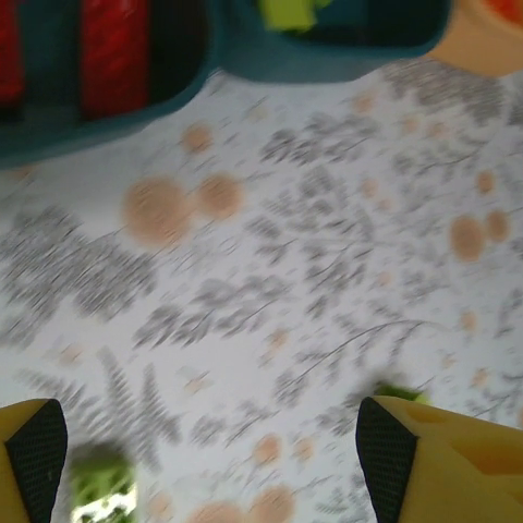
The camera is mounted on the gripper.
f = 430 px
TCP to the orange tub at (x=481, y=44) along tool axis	27.2 cm.
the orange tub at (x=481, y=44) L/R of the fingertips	Right.
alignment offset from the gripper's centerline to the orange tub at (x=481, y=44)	Right 19.7 cm and up 8.1 cm.
